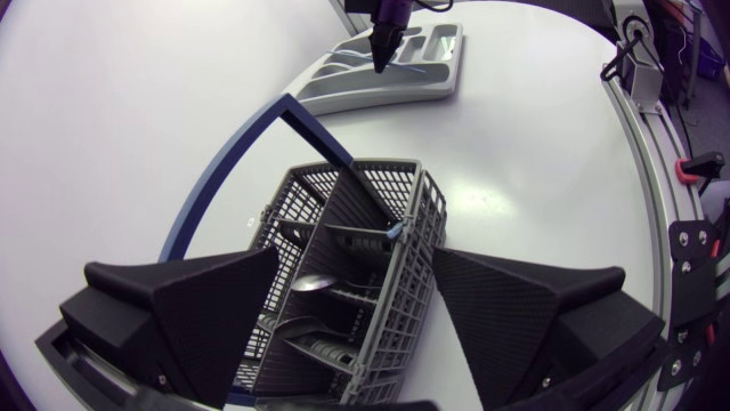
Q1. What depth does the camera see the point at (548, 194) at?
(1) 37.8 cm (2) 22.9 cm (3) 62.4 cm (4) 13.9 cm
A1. (2) 22.9 cm

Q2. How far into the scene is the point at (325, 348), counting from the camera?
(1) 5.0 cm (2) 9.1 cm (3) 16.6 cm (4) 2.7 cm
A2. (3) 16.6 cm

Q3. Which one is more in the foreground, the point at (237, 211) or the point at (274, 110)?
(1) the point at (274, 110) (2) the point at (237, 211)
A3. (1) the point at (274, 110)

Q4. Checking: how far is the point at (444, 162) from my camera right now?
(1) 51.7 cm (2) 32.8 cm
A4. (2) 32.8 cm

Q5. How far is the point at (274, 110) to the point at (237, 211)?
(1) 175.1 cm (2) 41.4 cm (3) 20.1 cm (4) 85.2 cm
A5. (2) 41.4 cm

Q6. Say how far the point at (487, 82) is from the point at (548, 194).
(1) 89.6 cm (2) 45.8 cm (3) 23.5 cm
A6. (3) 23.5 cm

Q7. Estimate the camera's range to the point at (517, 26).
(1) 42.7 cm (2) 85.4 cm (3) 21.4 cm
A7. (1) 42.7 cm

